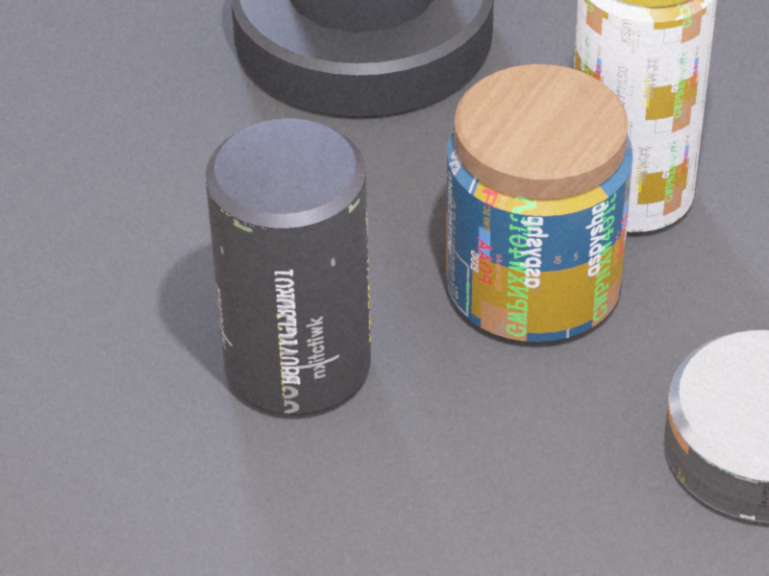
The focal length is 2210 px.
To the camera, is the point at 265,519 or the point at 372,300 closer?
the point at 265,519

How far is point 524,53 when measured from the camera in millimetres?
1143

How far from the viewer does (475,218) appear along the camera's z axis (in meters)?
0.954

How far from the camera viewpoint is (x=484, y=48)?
1126 mm

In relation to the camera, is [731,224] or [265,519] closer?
[265,519]

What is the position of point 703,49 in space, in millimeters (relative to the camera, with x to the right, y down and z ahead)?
(141, -106, 977)

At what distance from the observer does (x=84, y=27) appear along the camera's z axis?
116.3cm

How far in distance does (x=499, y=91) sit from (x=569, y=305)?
0.100m

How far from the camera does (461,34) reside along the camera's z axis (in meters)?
1.101

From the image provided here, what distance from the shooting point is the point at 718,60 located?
1137 mm

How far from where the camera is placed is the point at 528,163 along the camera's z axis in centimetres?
92.9

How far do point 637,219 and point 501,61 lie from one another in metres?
0.146

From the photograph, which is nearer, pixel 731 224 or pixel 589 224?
pixel 589 224

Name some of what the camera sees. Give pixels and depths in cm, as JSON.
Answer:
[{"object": "jar", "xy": [537, 203], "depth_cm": 93.6}]

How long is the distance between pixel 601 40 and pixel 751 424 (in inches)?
7.19

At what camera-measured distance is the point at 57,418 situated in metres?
0.972

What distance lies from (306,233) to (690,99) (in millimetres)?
208

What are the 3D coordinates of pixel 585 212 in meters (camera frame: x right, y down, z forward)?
(0.086, -0.032, 0.940)
